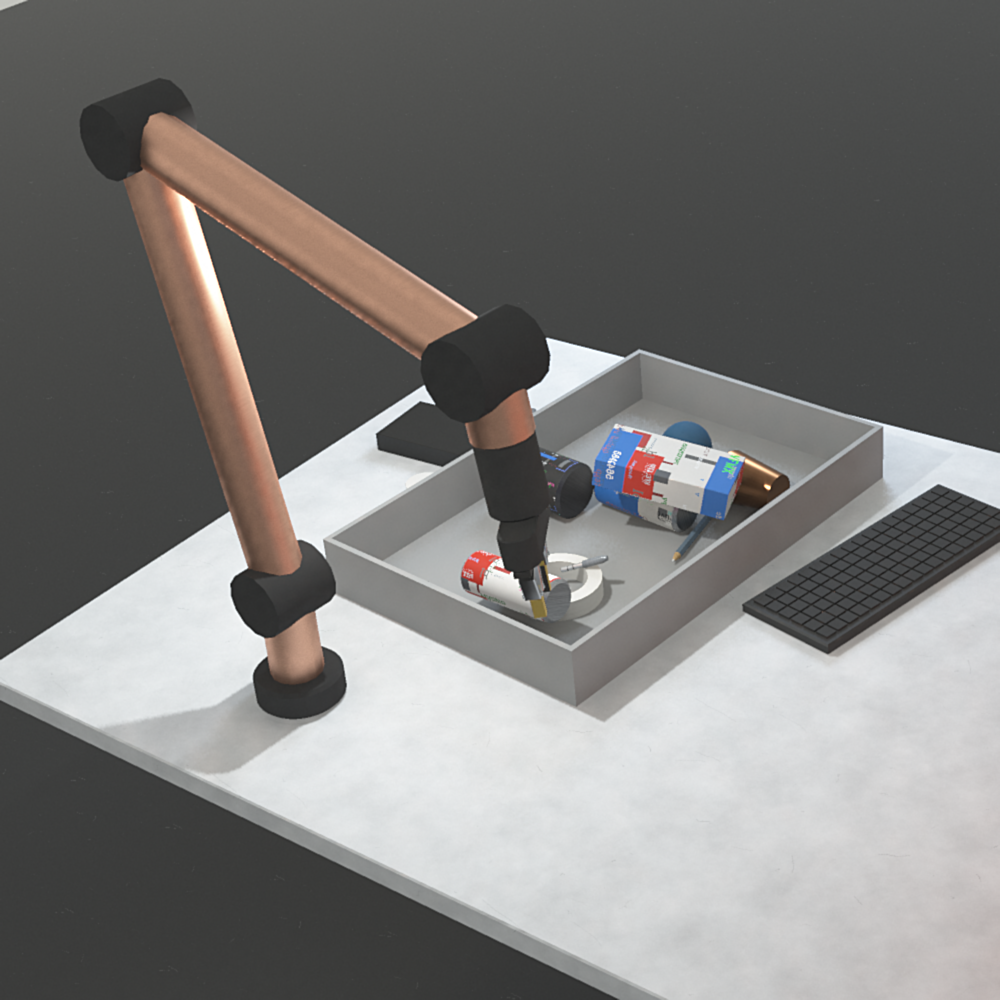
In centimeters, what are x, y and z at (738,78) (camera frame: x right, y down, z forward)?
(69.9, -123.5, 568.4)

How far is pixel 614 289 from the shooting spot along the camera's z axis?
4509 mm

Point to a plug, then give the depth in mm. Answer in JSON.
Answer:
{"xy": [586, 563], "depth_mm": 2315}

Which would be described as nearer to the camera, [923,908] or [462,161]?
[923,908]

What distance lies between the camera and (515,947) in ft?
6.097

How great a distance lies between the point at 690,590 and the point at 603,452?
23.1 centimetres

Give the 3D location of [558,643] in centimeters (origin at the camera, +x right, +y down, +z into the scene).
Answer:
(6.4, 15.6, 211.0)

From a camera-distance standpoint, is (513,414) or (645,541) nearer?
(513,414)

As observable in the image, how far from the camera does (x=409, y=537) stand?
244.9cm

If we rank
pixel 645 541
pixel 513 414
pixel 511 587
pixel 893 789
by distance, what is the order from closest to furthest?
pixel 513 414
pixel 893 789
pixel 511 587
pixel 645 541

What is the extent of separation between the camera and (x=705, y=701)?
83.47 inches

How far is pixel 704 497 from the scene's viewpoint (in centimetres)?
233.3

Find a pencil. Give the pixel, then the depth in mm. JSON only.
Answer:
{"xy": [691, 537], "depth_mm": 2386}

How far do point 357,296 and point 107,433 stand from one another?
2470 mm

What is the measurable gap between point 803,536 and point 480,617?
0.452 meters

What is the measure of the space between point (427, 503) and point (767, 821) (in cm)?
70.2

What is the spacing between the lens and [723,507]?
7.650ft

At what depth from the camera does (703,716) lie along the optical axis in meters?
2.098

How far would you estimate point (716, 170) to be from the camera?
200.13 inches
